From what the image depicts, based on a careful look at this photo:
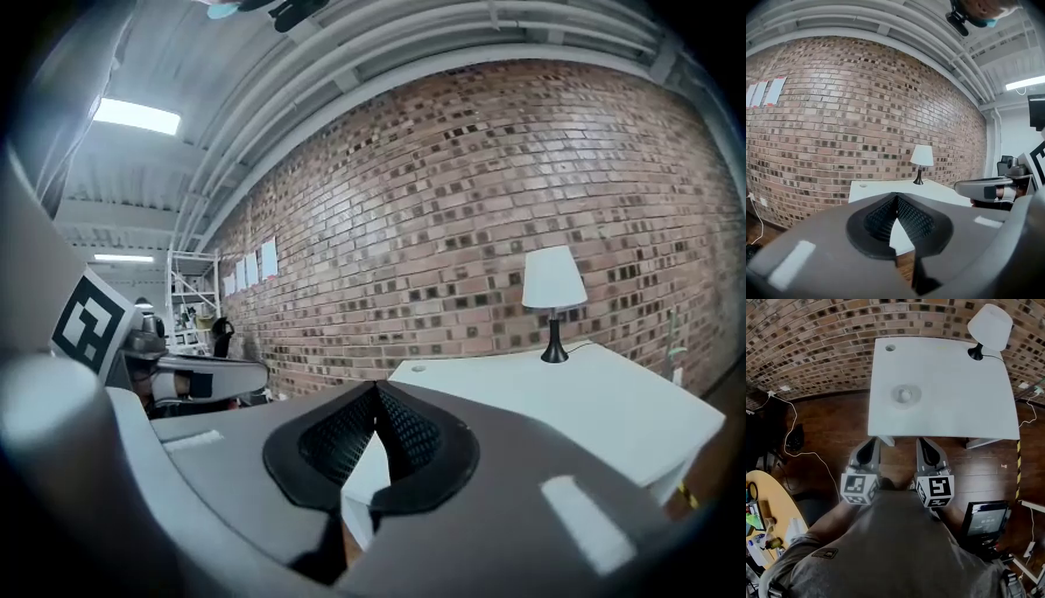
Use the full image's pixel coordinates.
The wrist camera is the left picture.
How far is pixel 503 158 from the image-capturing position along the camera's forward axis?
53.4cm

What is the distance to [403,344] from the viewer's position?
760mm

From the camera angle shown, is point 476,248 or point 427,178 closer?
point 476,248

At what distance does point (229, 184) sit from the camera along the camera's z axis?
1.509m

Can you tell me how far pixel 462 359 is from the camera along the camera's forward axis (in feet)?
2.098

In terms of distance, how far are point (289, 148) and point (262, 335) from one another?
63.29 inches

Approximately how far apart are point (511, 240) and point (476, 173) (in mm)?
323

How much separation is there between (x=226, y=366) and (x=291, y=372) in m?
1.224

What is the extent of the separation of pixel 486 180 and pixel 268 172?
5.704ft

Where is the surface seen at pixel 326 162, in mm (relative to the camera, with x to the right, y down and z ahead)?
(-314, -850, 951)

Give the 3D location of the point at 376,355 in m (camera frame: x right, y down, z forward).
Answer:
(0.000, 0.291, 0.823)

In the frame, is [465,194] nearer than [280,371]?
Yes

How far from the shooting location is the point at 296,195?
3.526 ft

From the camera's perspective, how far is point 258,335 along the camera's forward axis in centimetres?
132.5

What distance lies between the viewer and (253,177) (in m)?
1.423

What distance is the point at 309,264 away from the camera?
1.007m

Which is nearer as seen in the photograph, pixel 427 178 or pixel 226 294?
pixel 427 178

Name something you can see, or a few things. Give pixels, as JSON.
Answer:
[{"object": "white lamp", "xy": [550, 281]}, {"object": "table", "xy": [595, 398]}]
